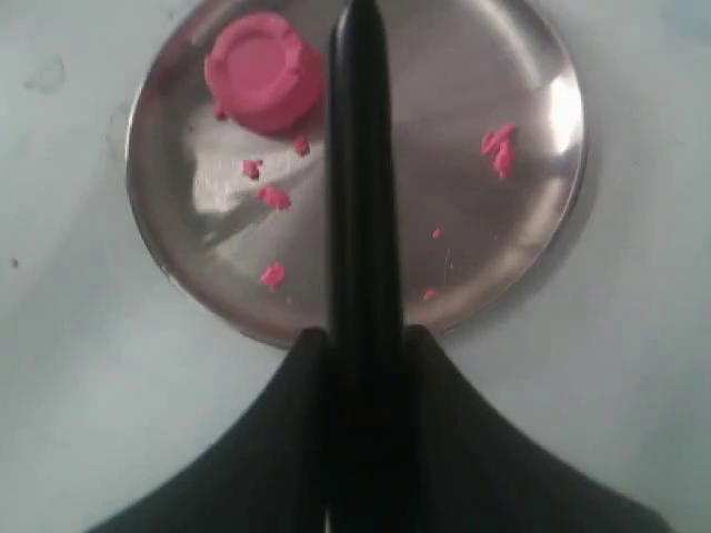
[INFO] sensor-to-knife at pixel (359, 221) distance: 107 millimetres.
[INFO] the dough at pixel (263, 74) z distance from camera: 317 millimetres.
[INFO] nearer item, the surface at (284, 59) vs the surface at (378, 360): The surface at (378, 360).
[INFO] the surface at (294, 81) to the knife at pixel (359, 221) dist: 225 millimetres.
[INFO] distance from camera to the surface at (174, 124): 344 millimetres.
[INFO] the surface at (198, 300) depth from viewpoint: 301 millimetres.
